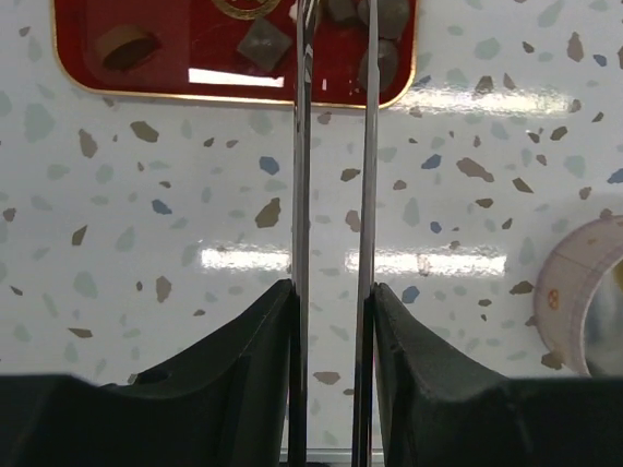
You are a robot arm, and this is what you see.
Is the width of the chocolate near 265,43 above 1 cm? Yes
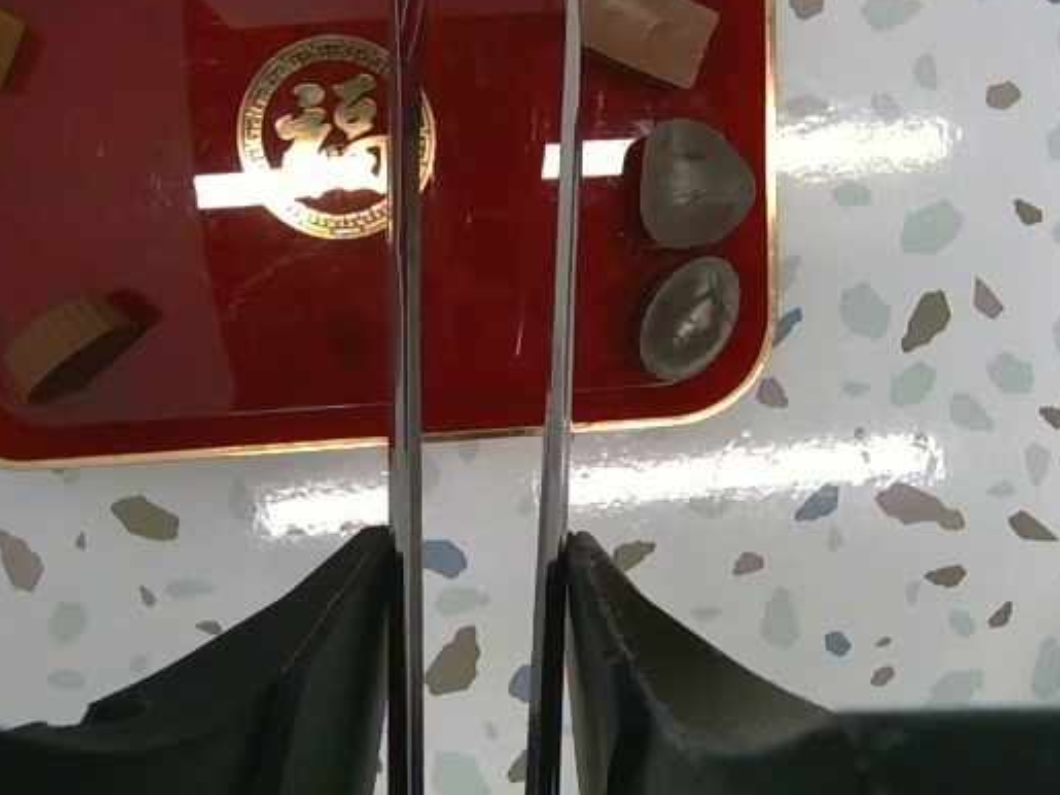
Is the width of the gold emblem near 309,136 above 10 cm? No
